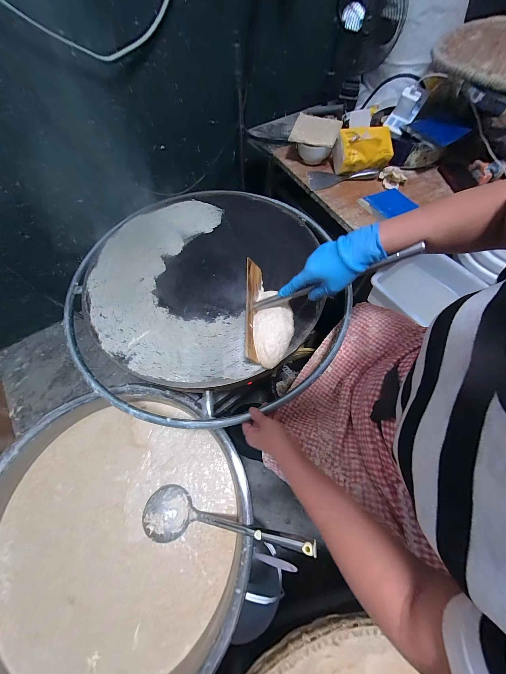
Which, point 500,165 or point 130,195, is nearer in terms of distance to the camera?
point 500,165

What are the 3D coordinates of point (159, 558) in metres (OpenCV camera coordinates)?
(-0.203, 0.479, 0.498)

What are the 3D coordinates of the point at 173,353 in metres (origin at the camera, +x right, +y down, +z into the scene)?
(-0.163, 0.035, 0.473)

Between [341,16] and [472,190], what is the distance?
0.885 metres

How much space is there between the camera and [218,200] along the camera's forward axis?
0.671m

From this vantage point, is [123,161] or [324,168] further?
[123,161]

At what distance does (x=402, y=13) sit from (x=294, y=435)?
1274mm

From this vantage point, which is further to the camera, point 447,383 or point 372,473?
point 372,473

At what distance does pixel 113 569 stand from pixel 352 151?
1209 mm

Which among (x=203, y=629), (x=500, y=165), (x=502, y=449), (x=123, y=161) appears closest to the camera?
(x=502, y=449)

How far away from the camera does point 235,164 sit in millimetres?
1102

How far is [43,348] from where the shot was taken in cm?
108.8

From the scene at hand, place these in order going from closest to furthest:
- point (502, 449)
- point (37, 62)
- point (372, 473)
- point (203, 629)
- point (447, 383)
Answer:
point (502, 449) → point (447, 383) → point (372, 473) → point (203, 629) → point (37, 62)

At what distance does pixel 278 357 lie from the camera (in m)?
0.444

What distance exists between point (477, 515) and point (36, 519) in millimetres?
800

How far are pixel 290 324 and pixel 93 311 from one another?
0.438 meters

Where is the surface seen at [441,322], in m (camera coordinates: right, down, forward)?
(0.218, -0.017, 0.267)

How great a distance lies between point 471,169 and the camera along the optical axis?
2.311 ft

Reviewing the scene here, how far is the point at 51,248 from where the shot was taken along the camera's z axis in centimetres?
89.9

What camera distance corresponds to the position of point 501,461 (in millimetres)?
167

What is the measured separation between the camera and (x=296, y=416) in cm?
51.1

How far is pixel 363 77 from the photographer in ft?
2.762

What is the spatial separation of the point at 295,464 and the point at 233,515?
11.41 inches
